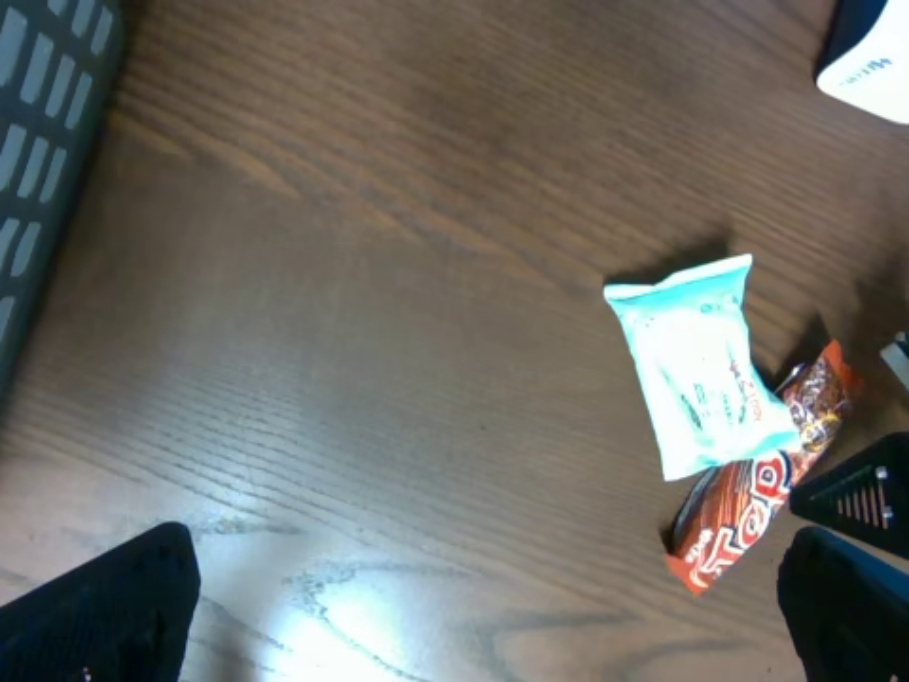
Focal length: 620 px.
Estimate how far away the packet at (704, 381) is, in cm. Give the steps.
Physical size ≈ 12.3 cm
Endpoints: (676, 273), (726, 461)
Apparent size = √((726 − 676)² + (461 − 273)²) = 195 px
Distance = focal length × physical size ÷ apparent size = 620 × 12.3 ÷ 195 = 39.1 cm
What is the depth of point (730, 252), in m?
0.40
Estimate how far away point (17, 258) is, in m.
0.28
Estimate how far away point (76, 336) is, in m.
0.33
